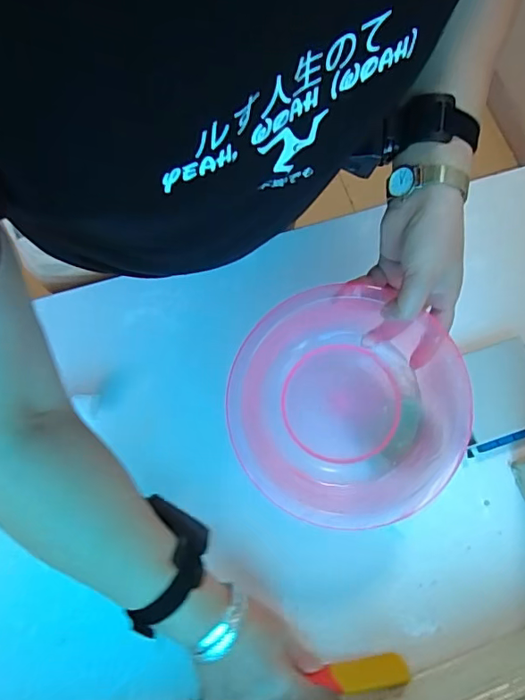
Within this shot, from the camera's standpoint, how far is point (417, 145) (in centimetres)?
38.9

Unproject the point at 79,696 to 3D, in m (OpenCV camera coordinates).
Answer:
(-0.175, 0.333, 0.477)

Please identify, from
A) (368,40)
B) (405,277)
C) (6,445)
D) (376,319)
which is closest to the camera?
(368,40)

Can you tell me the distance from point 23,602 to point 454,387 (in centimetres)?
46.2

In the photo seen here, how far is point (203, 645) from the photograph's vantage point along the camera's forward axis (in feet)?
1.323

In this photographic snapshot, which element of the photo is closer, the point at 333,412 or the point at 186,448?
the point at 333,412

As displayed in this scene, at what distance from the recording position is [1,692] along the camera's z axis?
0.475 m

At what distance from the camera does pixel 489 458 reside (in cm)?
55.8

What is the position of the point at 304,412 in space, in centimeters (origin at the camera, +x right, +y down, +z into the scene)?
(4.1, 6.1, 48.2)

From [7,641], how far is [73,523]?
0.272 meters

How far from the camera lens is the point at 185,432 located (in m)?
0.552

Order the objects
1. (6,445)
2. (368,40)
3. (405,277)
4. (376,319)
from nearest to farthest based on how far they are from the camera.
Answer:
(368,40) < (6,445) < (405,277) < (376,319)

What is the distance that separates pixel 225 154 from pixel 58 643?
1.597 feet

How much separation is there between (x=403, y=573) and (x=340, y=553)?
67 millimetres

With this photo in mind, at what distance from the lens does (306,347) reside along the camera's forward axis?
478 millimetres

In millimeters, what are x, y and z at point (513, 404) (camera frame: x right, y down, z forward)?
(280, 60, 554)

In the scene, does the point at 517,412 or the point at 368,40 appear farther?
the point at 517,412

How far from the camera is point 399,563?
0.523m

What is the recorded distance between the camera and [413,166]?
1.261ft

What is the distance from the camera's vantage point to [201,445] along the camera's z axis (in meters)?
0.550

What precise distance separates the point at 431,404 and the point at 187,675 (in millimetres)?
347

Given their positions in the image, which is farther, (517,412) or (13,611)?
(517,412)

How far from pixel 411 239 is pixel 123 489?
28.9 cm
